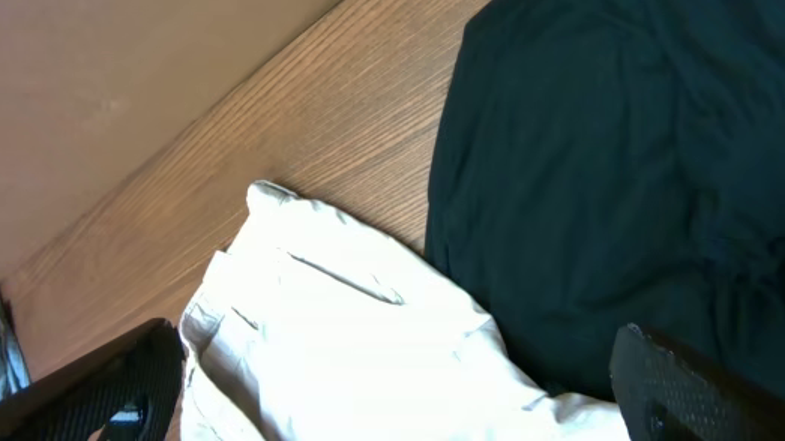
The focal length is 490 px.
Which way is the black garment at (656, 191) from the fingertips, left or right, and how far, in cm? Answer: Something like 17.7 cm to the right.
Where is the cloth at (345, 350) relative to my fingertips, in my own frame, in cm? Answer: The cloth at (345, 350) is 5.1 cm to the left, 28.4 cm down and 28.3 cm forward.
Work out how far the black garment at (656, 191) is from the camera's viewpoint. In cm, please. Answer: The camera is 33.3 cm from the black garment at (656, 191).
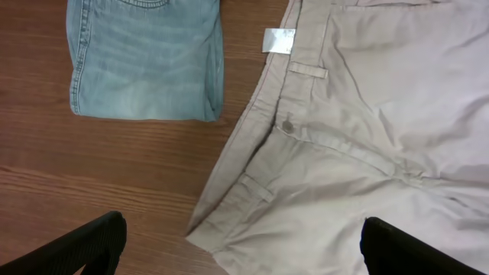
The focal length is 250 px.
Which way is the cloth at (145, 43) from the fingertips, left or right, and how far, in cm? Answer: Something like 14.3 cm to the left.
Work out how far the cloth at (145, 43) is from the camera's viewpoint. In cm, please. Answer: The camera is 35.1 cm from the cloth at (145, 43).
